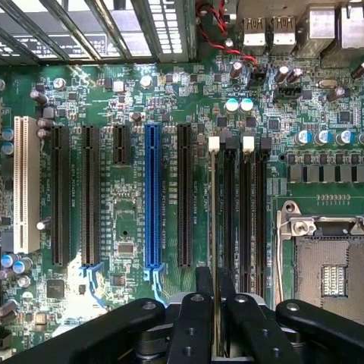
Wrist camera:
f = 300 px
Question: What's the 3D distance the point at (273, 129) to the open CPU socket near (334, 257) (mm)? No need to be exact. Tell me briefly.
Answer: Roughly 91 mm.

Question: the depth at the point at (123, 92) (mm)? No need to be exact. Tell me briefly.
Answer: Approximately 200 mm.

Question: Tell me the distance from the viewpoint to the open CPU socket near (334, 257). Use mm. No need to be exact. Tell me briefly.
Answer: About 187 mm.

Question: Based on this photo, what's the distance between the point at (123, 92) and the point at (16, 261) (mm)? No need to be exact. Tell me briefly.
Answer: Approximately 130 mm.

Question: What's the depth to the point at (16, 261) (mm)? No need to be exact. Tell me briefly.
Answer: Roughly 193 mm from the viewpoint.

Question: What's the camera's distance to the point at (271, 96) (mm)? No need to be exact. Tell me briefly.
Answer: About 193 mm.

